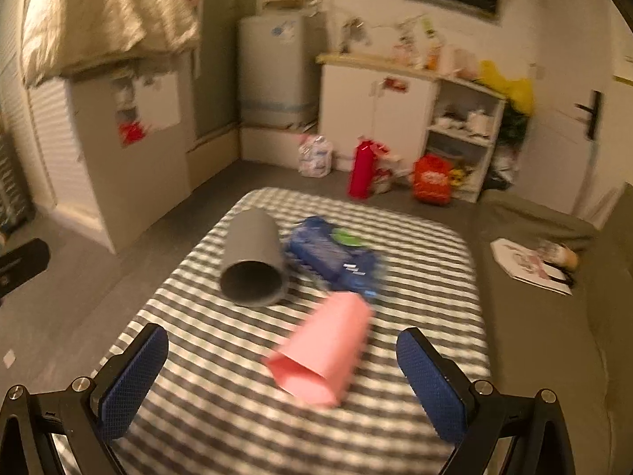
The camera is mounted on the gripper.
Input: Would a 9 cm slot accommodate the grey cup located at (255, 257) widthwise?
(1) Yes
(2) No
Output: (1) Yes
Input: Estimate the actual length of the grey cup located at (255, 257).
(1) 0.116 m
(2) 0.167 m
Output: (1) 0.116 m
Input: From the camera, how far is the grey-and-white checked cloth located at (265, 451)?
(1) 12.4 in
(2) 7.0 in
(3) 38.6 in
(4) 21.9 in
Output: (2) 7.0 in
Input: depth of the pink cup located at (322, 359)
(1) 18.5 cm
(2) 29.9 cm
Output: (1) 18.5 cm
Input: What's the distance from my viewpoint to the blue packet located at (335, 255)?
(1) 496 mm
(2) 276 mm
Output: (2) 276 mm
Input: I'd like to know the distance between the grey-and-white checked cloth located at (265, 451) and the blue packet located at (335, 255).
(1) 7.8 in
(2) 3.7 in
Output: (1) 7.8 in
